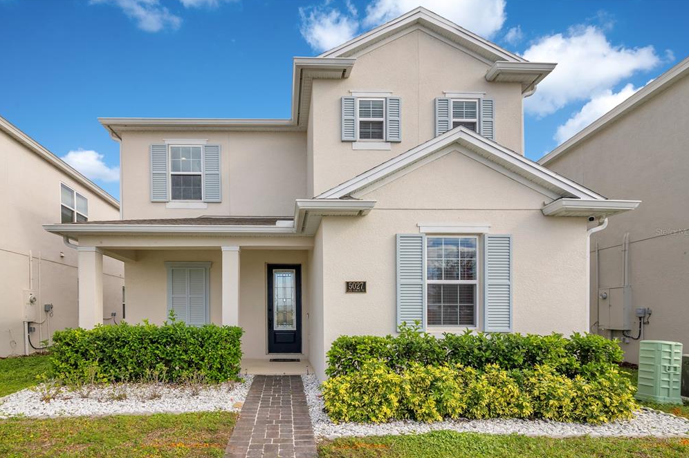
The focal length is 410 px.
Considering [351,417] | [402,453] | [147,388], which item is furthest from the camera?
[147,388]

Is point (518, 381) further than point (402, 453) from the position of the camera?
Yes

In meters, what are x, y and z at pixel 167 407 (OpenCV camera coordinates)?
(-2.71, 2.74, 6.31)

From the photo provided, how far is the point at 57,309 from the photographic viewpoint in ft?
42.2

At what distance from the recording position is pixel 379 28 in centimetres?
937

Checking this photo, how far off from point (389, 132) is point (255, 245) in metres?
3.93

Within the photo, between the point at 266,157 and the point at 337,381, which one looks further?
the point at 266,157

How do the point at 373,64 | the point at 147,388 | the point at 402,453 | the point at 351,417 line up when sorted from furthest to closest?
the point at 373,64
the point at 147,388
the point at 351,417
the point at 402,453

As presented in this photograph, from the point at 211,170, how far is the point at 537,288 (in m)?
8.21

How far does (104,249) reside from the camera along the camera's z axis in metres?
8.92

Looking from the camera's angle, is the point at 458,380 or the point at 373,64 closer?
the point at 458,380

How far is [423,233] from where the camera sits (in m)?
7.35

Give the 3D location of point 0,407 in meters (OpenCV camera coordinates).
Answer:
(-5.22, 2.72, 6.21)

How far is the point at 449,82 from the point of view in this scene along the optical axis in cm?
974

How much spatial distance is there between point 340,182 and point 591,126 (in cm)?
776

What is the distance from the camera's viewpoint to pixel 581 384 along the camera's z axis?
5.88m

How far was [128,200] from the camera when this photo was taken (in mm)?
10769

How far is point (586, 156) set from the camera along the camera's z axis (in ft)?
40.7

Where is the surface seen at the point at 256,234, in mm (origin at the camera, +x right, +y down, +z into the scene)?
(-1889, 119, 8843)

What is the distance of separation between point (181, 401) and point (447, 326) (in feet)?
15.2

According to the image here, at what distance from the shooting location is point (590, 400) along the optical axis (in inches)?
226

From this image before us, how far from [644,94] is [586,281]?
5432 millimetres

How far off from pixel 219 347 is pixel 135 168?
599 centimetres
